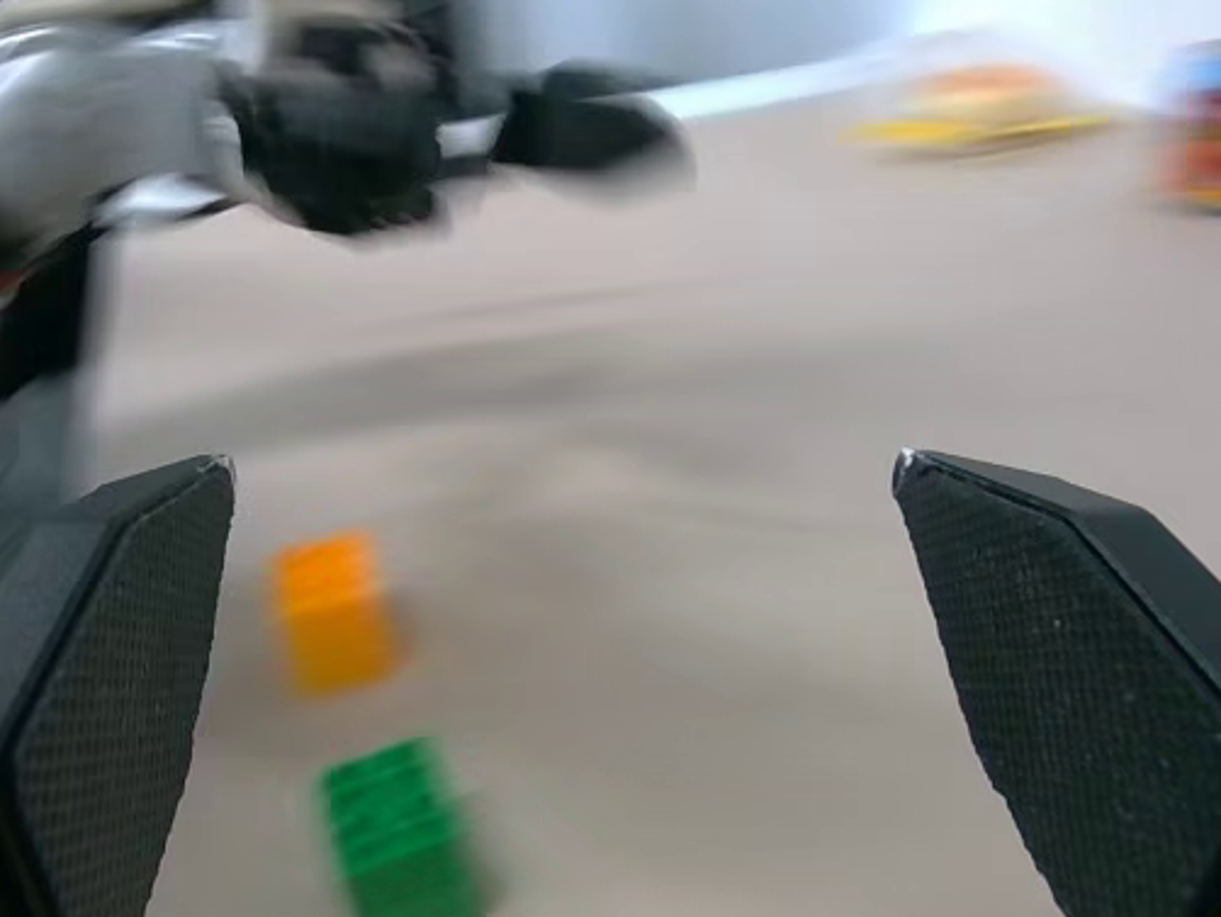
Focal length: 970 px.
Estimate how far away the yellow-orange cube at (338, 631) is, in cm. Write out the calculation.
Physical size ≈ 4.6 cm
Edge pixels: (316, 540), (352, 687)
Size in the image = √((352 - 316)² + (687 - 540)²) = 151 px
Depth = focal length · physical size / size in the image = 970 · 4.6 / 151 = 29.5 cm
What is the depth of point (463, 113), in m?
0.32
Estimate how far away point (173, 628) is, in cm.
8.3
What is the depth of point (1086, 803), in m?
0.07
